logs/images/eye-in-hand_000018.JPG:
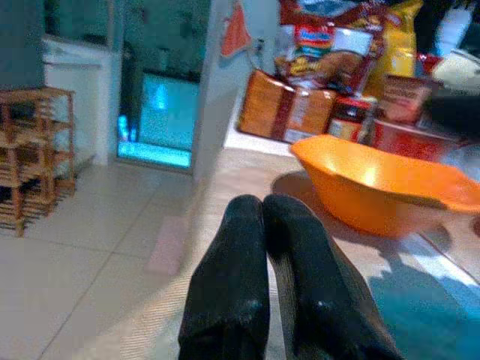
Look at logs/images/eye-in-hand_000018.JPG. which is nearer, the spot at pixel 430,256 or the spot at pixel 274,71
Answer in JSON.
{"result": "spot at pixel 430,256"}
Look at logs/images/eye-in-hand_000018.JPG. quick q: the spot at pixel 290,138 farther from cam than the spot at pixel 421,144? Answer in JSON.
{"result": true}
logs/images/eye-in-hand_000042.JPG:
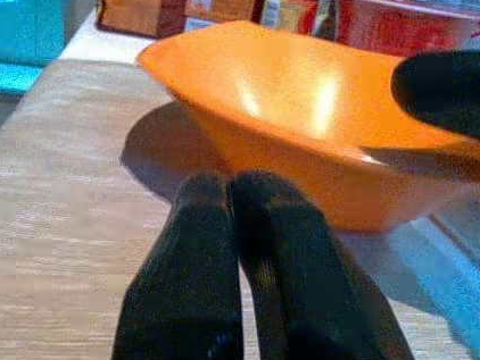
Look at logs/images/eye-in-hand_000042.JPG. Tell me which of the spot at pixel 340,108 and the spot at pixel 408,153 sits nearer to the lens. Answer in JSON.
{"result": "spot at pixel 408,153"}
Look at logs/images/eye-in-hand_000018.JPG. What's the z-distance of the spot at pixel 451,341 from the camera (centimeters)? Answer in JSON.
{"result_cm": 19.6}
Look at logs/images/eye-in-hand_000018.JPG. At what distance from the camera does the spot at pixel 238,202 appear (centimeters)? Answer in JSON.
{"result_cm": 9.4}
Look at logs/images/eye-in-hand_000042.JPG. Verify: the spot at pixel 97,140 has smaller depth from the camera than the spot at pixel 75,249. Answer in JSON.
{"result": false}
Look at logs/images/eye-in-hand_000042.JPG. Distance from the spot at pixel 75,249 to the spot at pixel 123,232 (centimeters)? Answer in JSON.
{"result_cm": 2.1}
